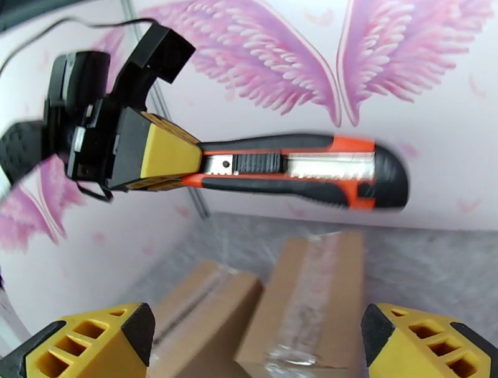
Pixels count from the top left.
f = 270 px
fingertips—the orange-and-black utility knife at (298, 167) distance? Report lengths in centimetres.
8.5 cm.
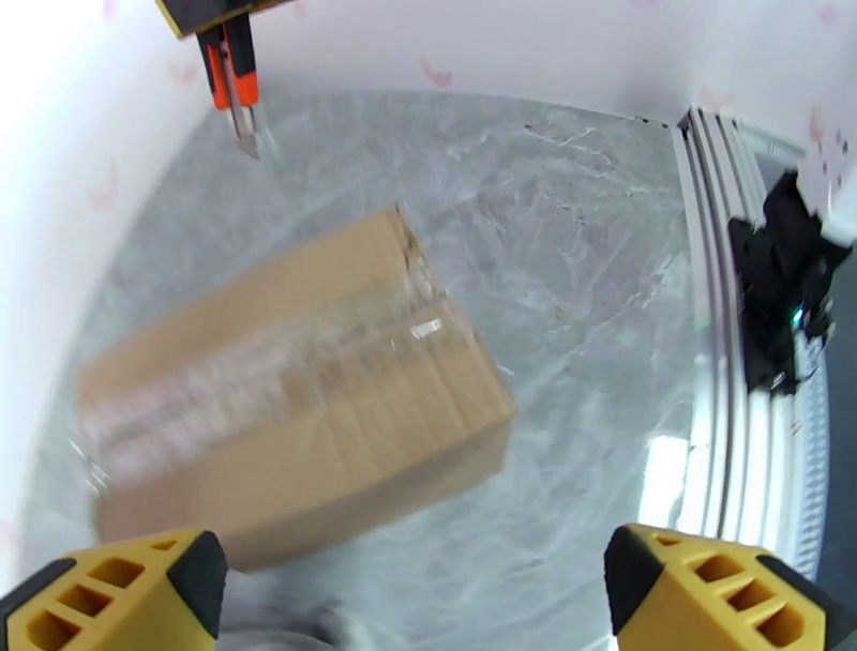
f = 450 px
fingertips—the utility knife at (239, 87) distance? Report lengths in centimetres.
23.8 cm.
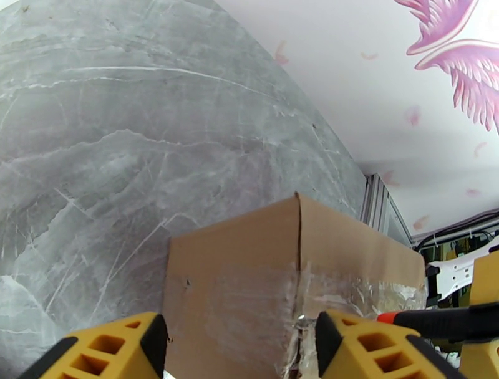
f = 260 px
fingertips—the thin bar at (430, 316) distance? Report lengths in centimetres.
8.6 cm.
